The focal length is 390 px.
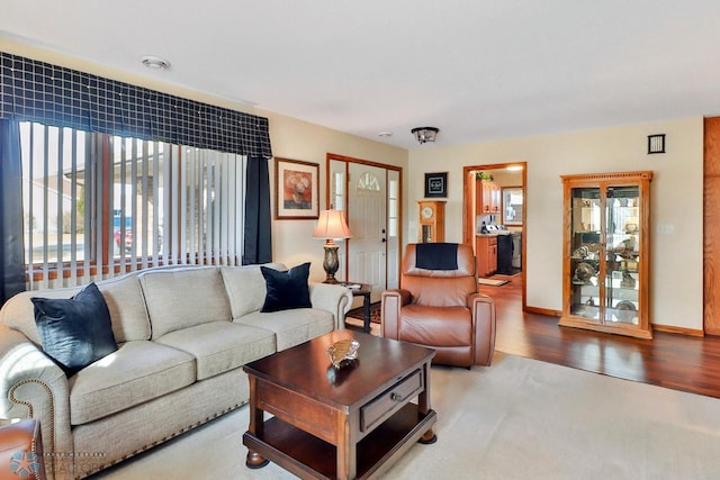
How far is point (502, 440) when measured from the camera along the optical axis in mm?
2094

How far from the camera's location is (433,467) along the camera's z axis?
1874 mm

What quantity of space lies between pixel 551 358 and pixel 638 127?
279 centimetres

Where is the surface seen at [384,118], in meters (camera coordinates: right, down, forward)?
(0.25, -1.27, 4.08)

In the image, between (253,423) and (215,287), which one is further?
(215,287)

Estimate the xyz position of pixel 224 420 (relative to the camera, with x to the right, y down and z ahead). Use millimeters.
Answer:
(-806, 1076, 2314)

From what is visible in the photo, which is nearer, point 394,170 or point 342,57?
point 342,57

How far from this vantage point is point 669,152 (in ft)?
13.5

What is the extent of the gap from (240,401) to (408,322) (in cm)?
136

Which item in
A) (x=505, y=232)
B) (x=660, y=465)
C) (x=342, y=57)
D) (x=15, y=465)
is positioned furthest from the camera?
(x=505, y=232)

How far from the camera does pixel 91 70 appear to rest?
104 inches

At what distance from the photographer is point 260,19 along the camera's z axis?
6.86 ft

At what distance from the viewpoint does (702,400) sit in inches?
99.6

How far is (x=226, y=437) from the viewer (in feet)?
6.98

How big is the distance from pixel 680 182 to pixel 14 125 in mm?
5681

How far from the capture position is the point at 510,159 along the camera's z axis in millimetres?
5027

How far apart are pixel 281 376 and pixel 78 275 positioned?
1827mm

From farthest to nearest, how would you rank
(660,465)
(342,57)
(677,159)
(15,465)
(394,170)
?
1. (394,170)
2. (677,159)
3. (342,57)
4. (660,465)
5. (15,465)

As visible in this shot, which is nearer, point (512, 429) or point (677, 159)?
point (512, 429)

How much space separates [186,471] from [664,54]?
3.66 meters

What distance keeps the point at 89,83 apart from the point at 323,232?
6.98 feet

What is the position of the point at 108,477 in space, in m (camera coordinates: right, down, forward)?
(-1.17, 1.10, 1.81)

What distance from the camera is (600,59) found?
2.56m
